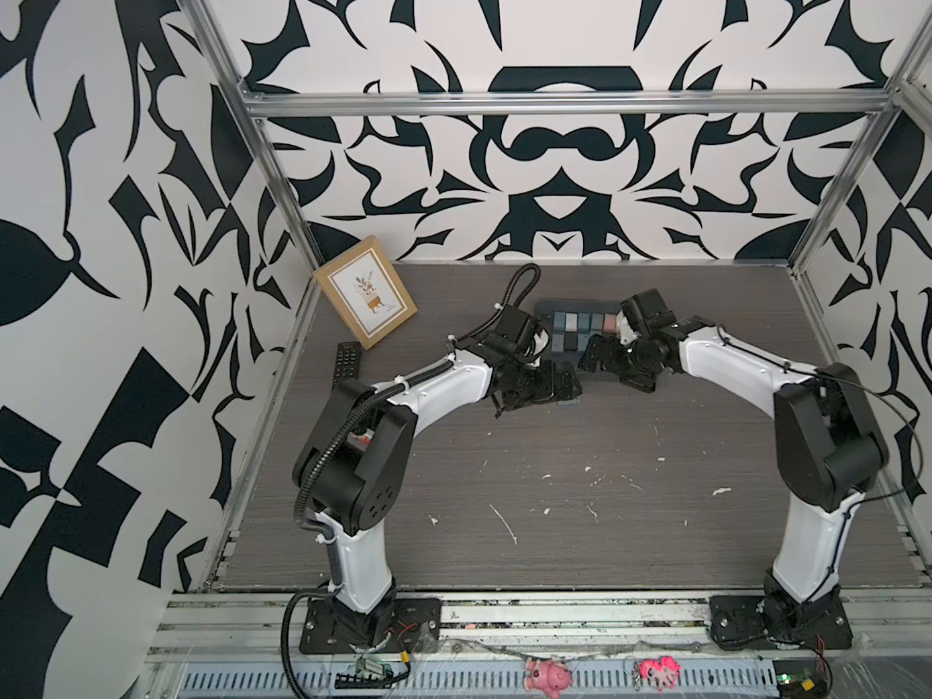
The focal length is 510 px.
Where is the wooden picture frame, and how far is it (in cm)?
(368, 292), 105.2 cm
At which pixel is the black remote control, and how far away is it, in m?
(347, 353), 1.032 m
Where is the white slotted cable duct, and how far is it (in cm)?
(261, 679), 71.5 cm
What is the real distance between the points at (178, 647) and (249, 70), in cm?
93.8
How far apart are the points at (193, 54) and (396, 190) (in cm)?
40.7
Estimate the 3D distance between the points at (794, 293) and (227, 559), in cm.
126.6
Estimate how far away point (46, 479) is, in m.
0.579
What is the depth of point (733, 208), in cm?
117.7
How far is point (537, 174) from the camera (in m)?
1.084
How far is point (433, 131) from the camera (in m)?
1.010
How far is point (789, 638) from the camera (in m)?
0.680
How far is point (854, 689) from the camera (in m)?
0.708
